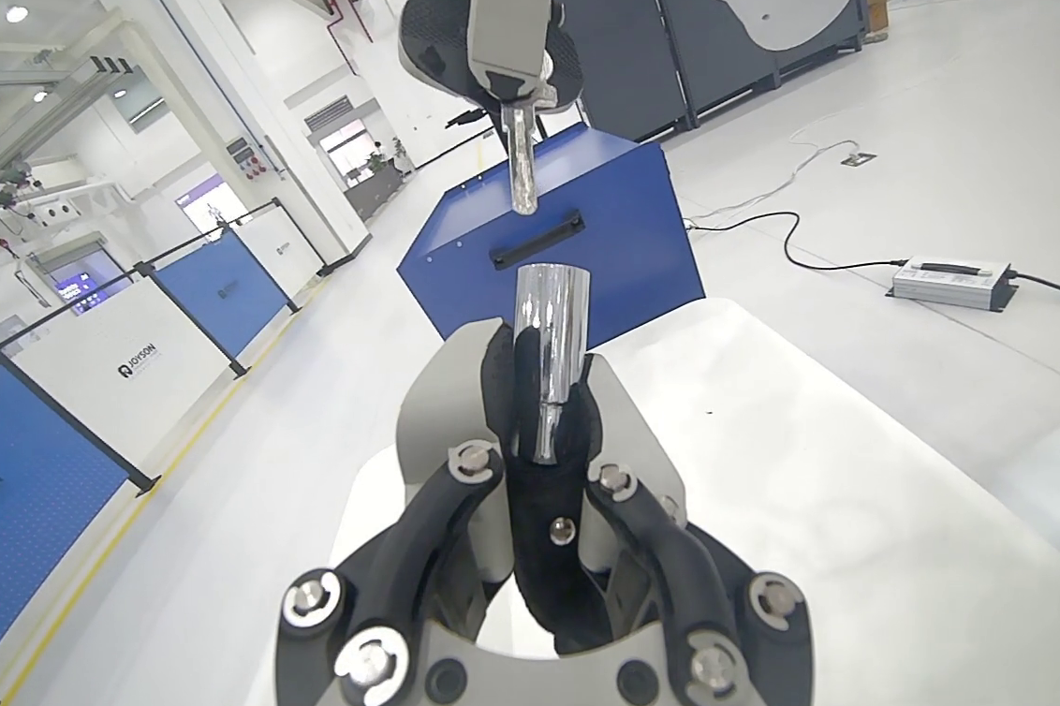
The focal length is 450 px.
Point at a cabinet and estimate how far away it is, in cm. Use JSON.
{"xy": [621, 237], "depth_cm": 64.7}
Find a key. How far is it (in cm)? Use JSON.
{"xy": [522, 168], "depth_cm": 13.4}
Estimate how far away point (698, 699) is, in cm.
5.5
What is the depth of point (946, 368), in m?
1.065
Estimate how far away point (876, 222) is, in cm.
168.9
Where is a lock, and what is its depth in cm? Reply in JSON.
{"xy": [552, 306], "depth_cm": 11.4}
